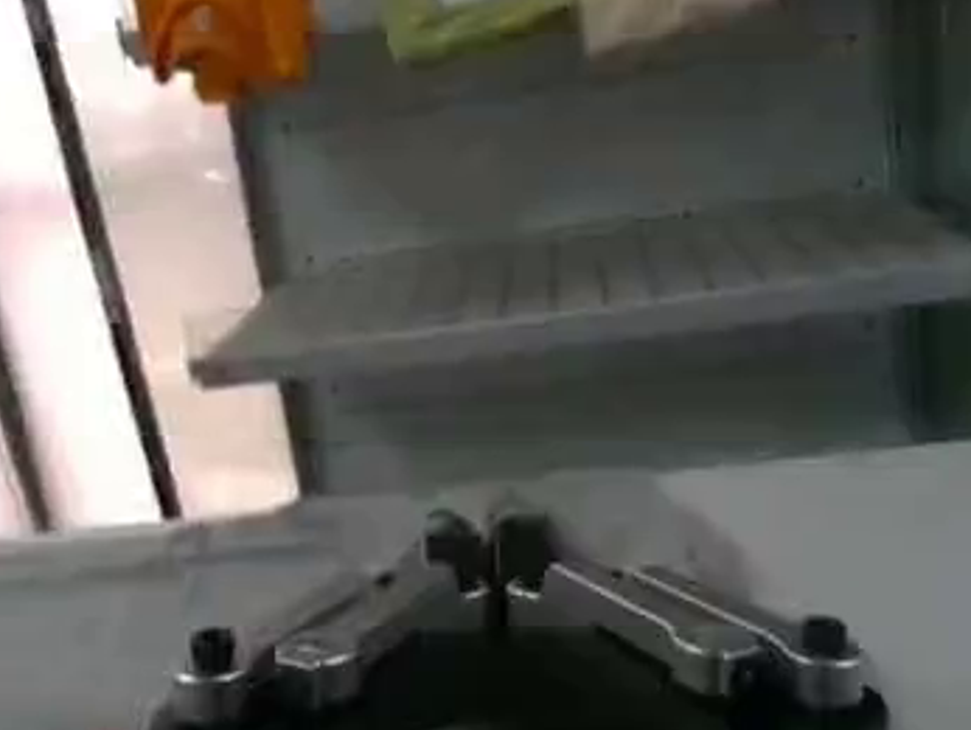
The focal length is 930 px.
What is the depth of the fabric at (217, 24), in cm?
100.1
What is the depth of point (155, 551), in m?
0.484
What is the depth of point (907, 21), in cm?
117.9
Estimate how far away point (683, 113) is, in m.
1.280
